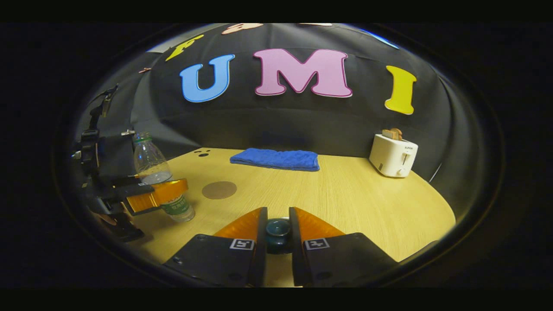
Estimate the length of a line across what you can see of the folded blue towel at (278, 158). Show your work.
Physical span ≈ 36.6 cm
Edge pixels: (232, 156), (317, 161)
Span in pixels = √((317 − 232)² + (161 − 156)²) = 85 px
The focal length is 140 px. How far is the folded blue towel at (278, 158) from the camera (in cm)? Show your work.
Distance from the camera = focal length × physical span ÷ span in pixels = 140 × 36.6 ÷ 85 = 60.3 cm
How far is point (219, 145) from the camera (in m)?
0.739
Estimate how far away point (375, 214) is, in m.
0.241
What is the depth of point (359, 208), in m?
0.273
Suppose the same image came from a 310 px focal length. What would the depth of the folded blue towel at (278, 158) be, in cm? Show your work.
Distance from the camera = focal length × physical span ÷ span in pixels = 310 × 36.6 ÷ 85 = 133.5 cm
